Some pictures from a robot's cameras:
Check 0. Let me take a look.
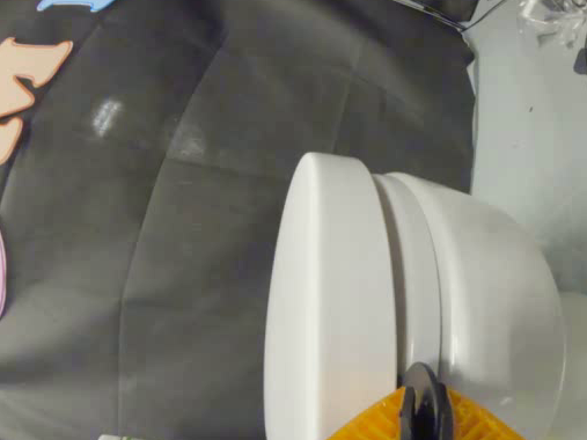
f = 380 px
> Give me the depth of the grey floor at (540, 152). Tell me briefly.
About 538 mm.
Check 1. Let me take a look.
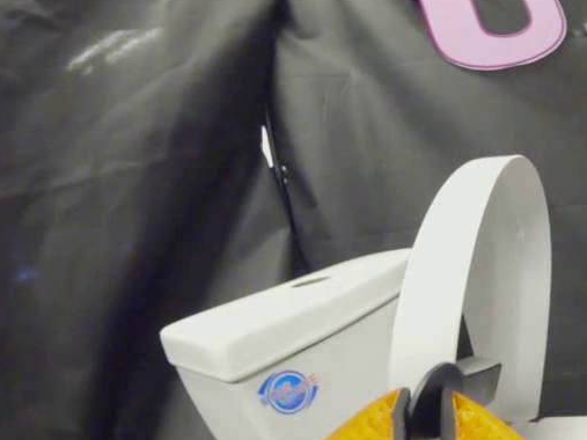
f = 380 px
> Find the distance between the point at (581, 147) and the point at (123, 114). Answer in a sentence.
It comes to 745 mm.
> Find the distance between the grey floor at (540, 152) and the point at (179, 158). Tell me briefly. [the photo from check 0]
668 mm or so.
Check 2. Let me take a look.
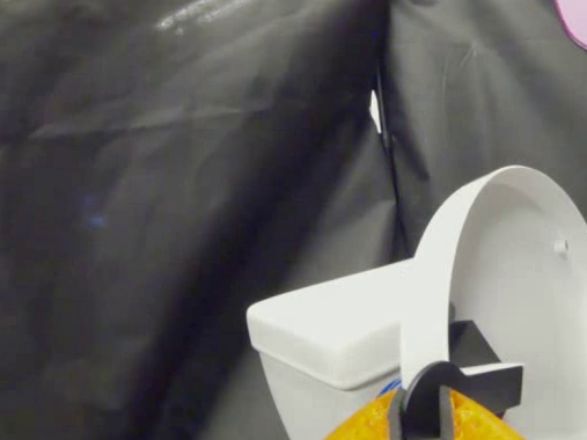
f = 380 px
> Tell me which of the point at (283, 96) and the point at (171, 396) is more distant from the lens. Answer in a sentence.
The point at (283, 96) is the farther one.
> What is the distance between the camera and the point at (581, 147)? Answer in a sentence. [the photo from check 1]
It's 498 mm away.
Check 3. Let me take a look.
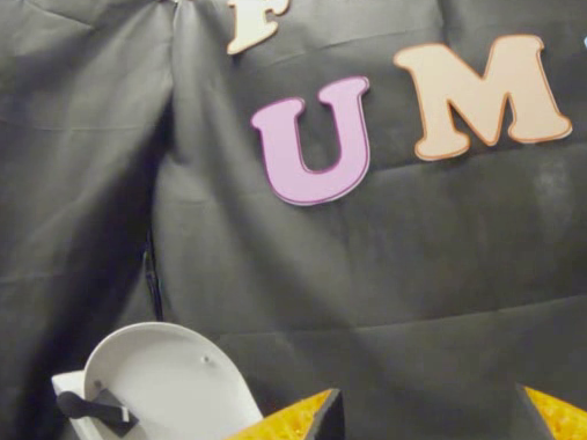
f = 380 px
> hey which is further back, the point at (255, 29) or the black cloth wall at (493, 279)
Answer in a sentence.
The point at (255, 29), it's more distant.
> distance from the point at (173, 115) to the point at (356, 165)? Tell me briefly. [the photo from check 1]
Roughly 354 mm in a straight line.
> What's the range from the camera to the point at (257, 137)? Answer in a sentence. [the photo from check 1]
The camera is 738 mm from the point at (257, 137).
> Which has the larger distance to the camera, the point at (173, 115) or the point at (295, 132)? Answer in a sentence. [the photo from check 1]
My answer is the point at (295, 132).
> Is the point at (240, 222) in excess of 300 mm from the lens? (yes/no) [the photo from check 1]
yes
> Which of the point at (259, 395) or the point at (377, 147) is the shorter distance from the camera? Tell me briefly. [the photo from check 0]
the point at (259, 395)
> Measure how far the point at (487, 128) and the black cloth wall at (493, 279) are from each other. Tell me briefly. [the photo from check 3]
Somewhere around 349 mm.
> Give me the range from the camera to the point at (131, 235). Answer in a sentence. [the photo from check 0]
The depth is 676 mm.
